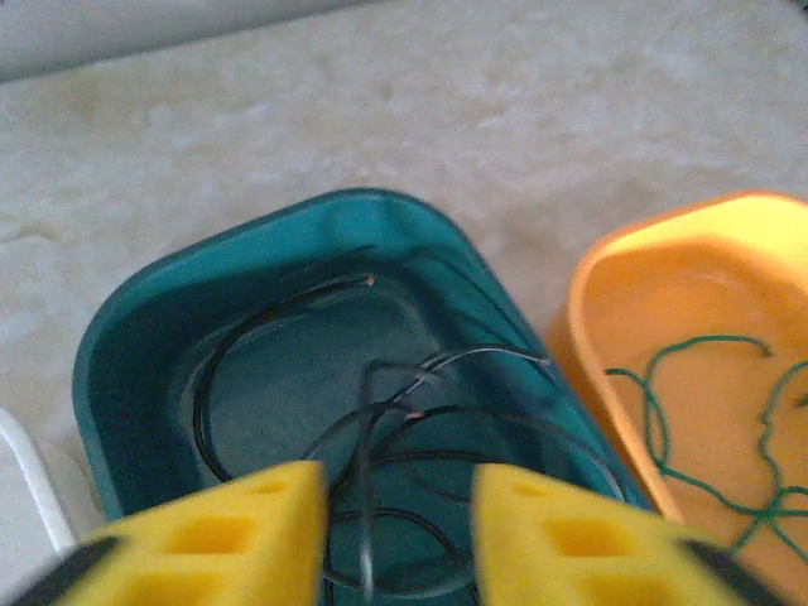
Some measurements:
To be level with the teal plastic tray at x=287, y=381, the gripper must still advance 135 mm.
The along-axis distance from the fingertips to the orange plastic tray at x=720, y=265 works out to 200 mm.
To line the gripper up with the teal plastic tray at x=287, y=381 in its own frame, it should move 55 mm left and 69 mm down.
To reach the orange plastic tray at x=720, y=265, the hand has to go right.
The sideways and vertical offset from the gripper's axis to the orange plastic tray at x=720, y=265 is 186 mm right and 32 mm down.
